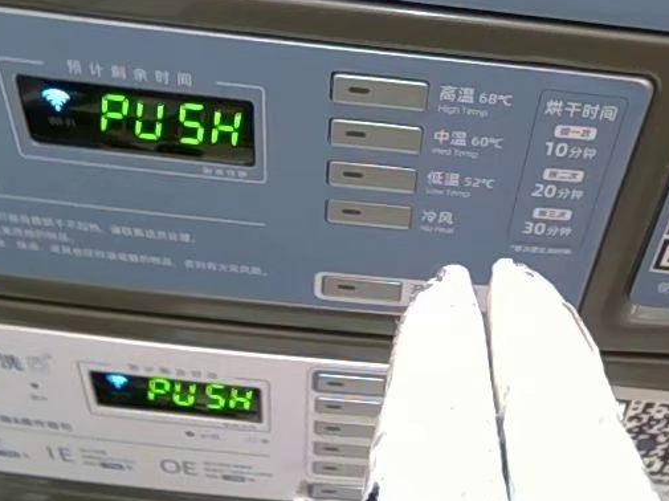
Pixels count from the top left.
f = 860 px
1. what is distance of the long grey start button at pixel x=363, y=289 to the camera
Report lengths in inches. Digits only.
12
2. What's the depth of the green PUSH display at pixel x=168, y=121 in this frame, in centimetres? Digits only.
26
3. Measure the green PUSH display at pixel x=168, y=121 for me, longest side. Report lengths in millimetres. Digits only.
71
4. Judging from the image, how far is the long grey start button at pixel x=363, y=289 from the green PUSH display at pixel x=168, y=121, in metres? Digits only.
0.09
